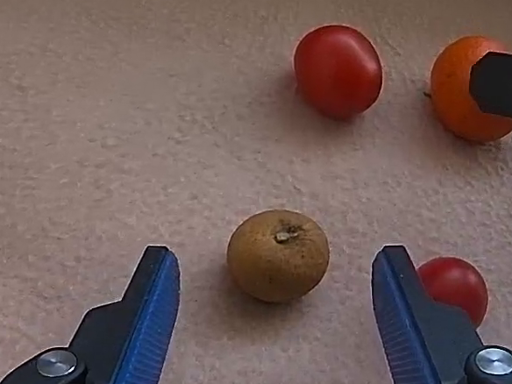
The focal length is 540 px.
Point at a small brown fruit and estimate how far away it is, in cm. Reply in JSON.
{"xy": [279, 252], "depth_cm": 13.0}
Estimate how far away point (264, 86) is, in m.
0.192
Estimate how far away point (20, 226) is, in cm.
13.2
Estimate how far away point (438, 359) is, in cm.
7.5
